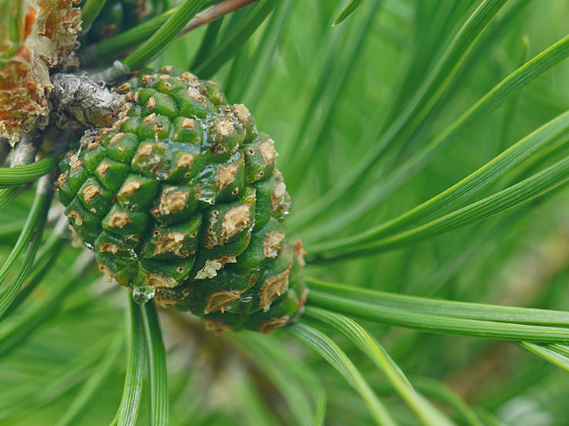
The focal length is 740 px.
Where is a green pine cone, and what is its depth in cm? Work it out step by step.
Position in the image: (189, 206)
Endpoints: (118, 120), (284, 324)
Size in pixels = sqrt((284 - 118)^2 + (324 - 120)^2) = 263 px
True size: about 3.3 cm
Distance = focal length * true size / size in pixels = 740 * 3.3 / 263 = 9.3 cm
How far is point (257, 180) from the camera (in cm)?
9.6
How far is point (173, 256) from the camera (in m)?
0.092
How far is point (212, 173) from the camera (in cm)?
9.1
